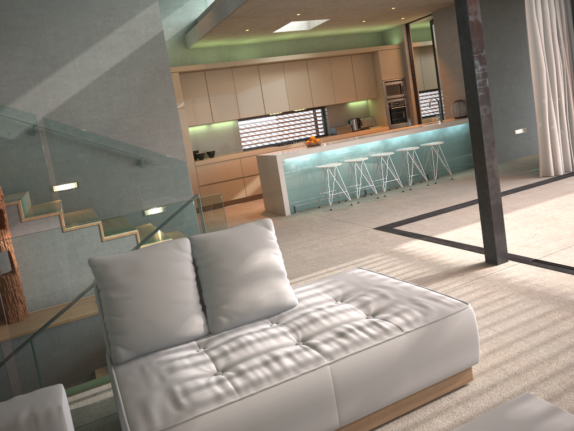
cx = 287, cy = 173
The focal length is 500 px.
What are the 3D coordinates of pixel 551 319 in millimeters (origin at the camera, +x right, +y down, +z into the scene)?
(1532, 843, 2870)

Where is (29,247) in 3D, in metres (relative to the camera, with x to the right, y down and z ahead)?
(-1.44, 0.41, 2.76)

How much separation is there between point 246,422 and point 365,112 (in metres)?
9.52

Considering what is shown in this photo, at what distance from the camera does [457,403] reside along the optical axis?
2234 millimetres

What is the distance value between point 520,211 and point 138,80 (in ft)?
15.8

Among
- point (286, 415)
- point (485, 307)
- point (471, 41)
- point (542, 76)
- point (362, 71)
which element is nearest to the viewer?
point (286, 415)

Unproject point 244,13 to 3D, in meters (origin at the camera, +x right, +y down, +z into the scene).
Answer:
(-0.60, -2.28, 7.05)

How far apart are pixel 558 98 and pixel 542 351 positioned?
547 cm

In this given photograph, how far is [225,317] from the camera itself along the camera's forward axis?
8.08ft

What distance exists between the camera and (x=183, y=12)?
360 inches

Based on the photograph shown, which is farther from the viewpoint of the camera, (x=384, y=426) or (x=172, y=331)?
(x=172, y=331)

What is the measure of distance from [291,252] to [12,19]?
416 cm

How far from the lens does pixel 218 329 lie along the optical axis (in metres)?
2.46

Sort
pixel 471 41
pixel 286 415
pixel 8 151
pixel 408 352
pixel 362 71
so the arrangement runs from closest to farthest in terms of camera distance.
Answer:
1. pixel 286 415
2. pixel 408 352
3. pixel 471 41
4. pixel 8 151
5. pixel 362 71

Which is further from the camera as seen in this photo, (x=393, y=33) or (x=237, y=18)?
(x=393, y=33)

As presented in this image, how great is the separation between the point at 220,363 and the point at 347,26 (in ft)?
27.5

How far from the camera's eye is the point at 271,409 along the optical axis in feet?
6.17

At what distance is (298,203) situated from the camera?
7.49 m

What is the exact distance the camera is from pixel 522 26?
9111mm

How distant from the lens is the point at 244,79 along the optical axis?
928cm

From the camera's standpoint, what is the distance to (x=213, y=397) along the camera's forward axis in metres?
1.85

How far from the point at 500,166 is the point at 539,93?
6.29ft

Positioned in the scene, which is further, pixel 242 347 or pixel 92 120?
pixel 92 120
